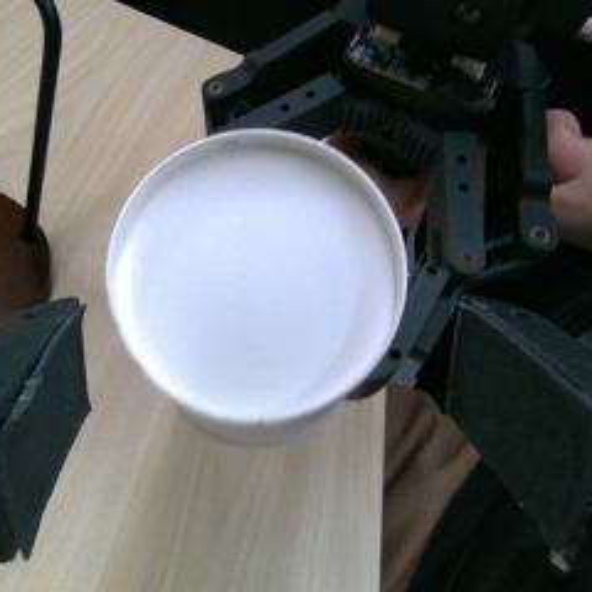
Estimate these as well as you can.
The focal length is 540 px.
What gripper opening do I need for the cup at [255, 272], in cm?
=> 5.2 centimeters
At what distance from the camera does the cup at [255, 272] appear, in cm?
=> 9.5 centimeters
